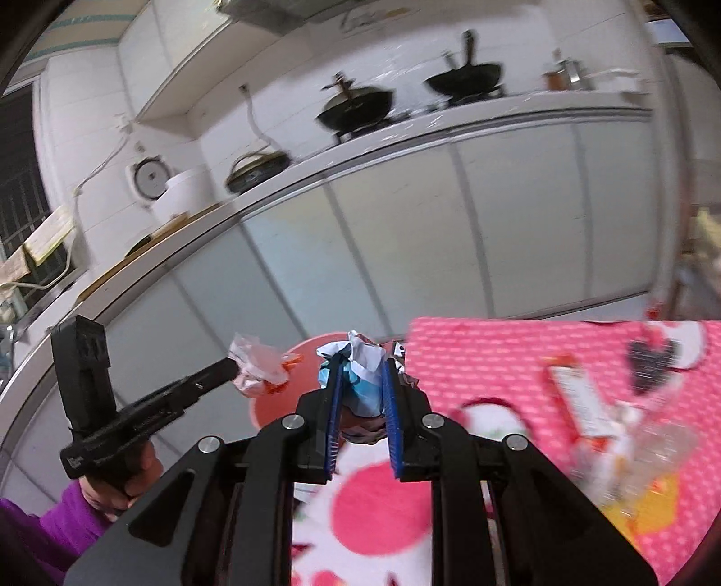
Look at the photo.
Q: Depth estimate for the crumpled foil wad seen at (365, 361), please. Report lengths in cm.
A: 12.4
Q: what depth is the surface at (268, 371) at
Report lengths in cm.
A: 21.1
Q: Give me the depth of the surface at (180, 439). Report lengths in cm.
A: 56.9
Q: Can you tell how far the surface at (234, 123) is from the camera? Report lengths in cm.
A: 123.7
Q: Out of the surface at (524, 249) and the surface at (568, 415), which is closer in?
A: surface at (568, 415)
Q: quick q: the surface at (342, 60) under 150cm from the cam? (yes/no)
A: yes
